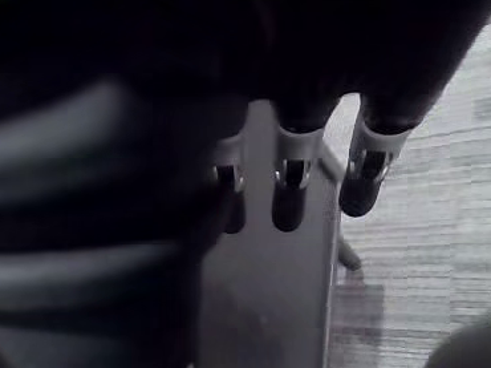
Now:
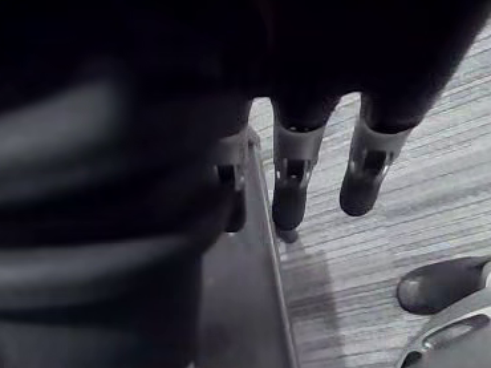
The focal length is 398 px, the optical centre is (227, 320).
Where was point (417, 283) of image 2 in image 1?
hidden
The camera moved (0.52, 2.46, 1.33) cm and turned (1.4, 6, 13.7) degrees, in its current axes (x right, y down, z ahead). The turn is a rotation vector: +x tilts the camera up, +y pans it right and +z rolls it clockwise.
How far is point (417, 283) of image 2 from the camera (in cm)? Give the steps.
Match in image 1: hidden, so can't triangulate
Estimated depth ≈ 57.8 cm
